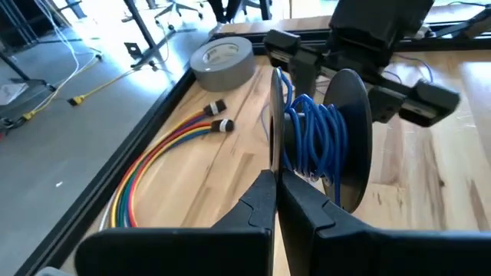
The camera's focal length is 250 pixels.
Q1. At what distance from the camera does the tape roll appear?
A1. 52.4 centimetres.

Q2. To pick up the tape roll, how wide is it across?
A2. 12.8 centimetres.

